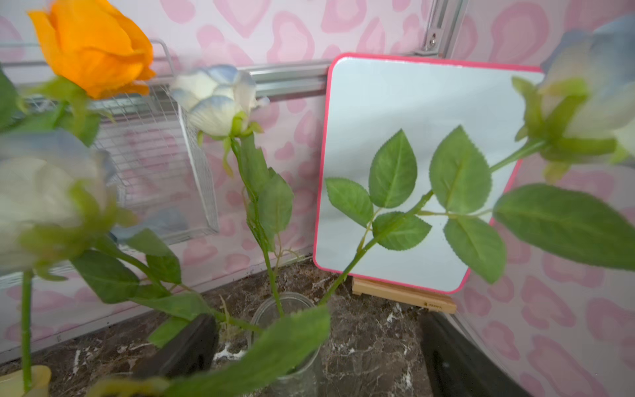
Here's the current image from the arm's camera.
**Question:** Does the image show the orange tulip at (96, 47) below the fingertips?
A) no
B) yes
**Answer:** A)

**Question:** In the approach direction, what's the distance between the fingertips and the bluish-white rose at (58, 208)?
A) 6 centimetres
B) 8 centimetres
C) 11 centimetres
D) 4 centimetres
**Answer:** D)

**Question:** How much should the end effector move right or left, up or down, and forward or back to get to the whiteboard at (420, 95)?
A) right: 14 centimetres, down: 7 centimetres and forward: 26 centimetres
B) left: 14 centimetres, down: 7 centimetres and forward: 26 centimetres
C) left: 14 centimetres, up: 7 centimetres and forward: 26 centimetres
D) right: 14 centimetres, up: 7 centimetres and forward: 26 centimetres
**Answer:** D)

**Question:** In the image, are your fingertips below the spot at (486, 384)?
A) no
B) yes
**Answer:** A)

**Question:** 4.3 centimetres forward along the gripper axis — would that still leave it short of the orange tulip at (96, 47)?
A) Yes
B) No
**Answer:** A)

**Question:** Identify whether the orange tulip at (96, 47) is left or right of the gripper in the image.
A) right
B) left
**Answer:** B)

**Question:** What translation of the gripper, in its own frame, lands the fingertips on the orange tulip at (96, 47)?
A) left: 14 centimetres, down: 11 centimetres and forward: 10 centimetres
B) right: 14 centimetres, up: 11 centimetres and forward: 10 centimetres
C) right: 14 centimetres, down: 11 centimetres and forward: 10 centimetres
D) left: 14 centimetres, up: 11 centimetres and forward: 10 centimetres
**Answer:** D)

